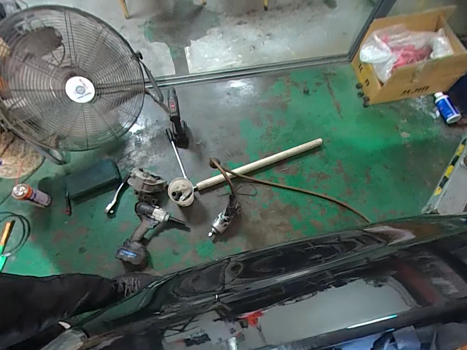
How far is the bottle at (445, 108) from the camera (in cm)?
142.8
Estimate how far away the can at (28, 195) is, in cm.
109.8
